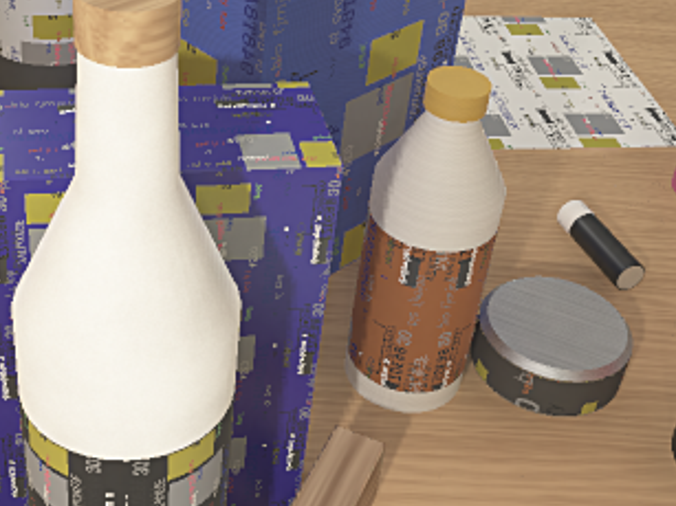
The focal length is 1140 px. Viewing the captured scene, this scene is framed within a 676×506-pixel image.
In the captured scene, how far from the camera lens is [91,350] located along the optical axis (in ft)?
1.14

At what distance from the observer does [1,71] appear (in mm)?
795

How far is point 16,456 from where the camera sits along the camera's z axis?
18.77 inches

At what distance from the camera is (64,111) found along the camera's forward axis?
16.86 inches

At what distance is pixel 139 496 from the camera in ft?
1.27

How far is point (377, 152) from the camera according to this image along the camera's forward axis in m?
0.67
